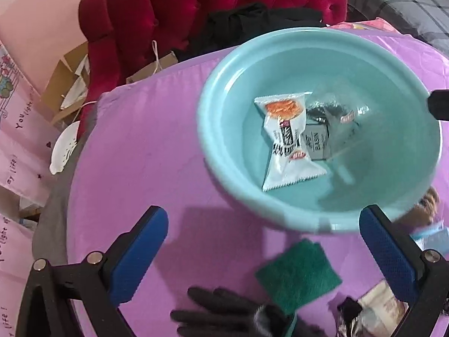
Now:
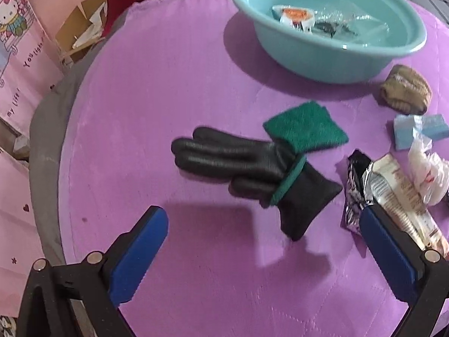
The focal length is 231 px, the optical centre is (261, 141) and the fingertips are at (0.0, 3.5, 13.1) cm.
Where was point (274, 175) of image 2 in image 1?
out of view
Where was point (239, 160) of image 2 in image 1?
[232, 329]
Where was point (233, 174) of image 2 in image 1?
out of view
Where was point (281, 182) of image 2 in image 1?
out of view
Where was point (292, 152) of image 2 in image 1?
[283, 314]
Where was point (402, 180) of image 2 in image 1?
[394, 309]
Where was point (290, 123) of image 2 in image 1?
[280, 275]
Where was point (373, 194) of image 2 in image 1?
[363, 325]
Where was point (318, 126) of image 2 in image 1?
[310, 278]
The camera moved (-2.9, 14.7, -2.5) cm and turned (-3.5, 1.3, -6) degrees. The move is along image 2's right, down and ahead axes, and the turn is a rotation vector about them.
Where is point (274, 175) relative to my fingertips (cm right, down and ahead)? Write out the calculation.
Same point in image 1: out of view, so can't triangulate
Depth by eye ~ 19.1 cm
Right of the camera = (x - centre x) * depth / focal length = (274 - 261) * 19.1 / 231 = 1.1 cm
Down from the camera = (y - centre y) * depth / focal length = (175 - 141) * 19.1 / 231 = 2.8 cm
From the fingertips = (right, down, depth) - fingertips = (1.1, 2.8, 19.1) - (0.0, 3.5, 13.1) = (1.1, -0.7, 6.0) cm
Between the fingers? no
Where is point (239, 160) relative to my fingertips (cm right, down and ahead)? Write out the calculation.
Same point in image 1: (232, 329)
Lens distortion: too large to triangulate
Depth by eye ~ 19.7 cm
Right of the camera = (x - centre x) * depth / focal length = (239 - 261) * 19.7 / 231 = -1.9 cm
Down from the camera = (y - centre y) * depth / focal length = (160 - 141) * 19.7 / 231 = 1.6 cm
From the fingertips = (right, down, depth) - fingertips = (-1.9, 1.6, 19.7) - (0.0, 3.5, 13.1) = (-1.9, -1.9, 6.6) cm
Between the fingers? no
